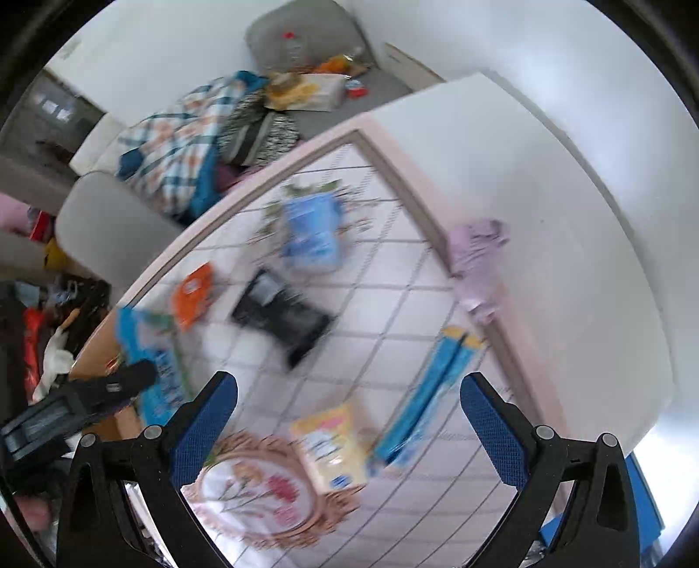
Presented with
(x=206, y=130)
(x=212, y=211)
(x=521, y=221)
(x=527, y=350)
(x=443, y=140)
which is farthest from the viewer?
(x=206, y=130)

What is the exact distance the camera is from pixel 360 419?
28.5 cm

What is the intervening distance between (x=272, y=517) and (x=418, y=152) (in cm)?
57.3

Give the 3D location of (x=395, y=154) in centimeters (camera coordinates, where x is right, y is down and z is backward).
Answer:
(6.5, -18.4, -34.7)

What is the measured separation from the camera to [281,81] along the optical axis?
2.360 ft

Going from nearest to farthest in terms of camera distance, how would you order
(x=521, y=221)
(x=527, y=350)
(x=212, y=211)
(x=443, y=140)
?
(x=527, y=350) < (x=521, y=221) < (x=443, y=140) < (x=212, y=211)

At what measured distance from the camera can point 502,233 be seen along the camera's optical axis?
10.26 inches

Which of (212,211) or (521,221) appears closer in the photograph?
(521,221)

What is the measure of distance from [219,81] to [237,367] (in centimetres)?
98.1

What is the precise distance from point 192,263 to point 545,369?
1.741ft

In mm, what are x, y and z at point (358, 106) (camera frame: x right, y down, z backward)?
(31, -581, -746)

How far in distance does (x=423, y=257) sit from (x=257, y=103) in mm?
867

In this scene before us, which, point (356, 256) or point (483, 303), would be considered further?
point (356, 256)

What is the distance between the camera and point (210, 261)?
0.382 m

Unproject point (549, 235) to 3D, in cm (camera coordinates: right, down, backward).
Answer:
(26.0, -6.6, -27.7)

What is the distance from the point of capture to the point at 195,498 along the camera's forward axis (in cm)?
30.4

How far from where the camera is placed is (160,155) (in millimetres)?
708

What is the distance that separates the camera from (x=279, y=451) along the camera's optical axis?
0.970ft

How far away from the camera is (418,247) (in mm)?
313

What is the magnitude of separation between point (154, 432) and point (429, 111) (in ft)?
1.565

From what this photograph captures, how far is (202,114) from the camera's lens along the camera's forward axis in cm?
68.9

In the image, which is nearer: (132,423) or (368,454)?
(368,454)

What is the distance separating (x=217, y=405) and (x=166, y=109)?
1.176 m
